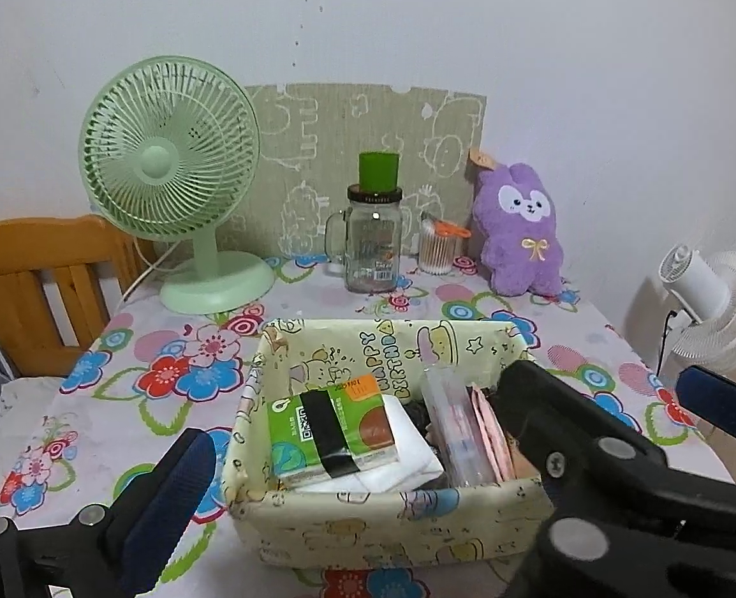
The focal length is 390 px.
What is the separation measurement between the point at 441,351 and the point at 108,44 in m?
0.686

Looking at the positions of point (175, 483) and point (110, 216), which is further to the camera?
point (110, 216)

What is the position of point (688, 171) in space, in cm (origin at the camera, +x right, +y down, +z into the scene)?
(70.5, -29.5, 62.1)

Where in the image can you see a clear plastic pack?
(452, 430)

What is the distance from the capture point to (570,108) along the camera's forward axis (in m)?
0.564

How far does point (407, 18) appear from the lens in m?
0.486

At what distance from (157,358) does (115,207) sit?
18.0 centimetres

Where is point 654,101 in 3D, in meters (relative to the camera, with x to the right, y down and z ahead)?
(0.561, -0.403, 0.549)

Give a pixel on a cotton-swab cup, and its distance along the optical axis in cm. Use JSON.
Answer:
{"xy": [439, 251], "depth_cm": 59.0}

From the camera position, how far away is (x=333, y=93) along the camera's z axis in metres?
0.540

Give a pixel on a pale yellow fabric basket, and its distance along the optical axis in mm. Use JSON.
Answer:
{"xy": [391, 532], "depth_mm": 175}

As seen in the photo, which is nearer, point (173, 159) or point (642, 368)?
point (173, 159)

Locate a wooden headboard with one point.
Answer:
(9, 283)

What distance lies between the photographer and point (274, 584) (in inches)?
7.80

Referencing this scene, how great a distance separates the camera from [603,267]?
0.722 meters

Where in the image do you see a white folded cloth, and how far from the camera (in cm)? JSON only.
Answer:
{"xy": [411, 455], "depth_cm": 22.2}

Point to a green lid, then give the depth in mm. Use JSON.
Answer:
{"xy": [379, 172], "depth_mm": 478}

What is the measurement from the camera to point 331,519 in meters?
0.160

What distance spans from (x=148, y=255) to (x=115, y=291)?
12.7cm

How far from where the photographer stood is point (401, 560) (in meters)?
0.200

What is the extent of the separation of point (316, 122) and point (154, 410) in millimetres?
461

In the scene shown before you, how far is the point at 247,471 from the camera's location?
0.598 ft

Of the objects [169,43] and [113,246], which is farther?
[113,246]
